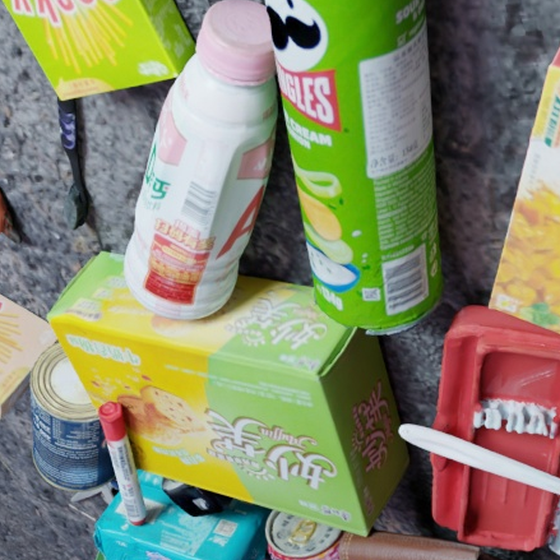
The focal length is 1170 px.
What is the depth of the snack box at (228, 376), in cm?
76.8
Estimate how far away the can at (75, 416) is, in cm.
90.2
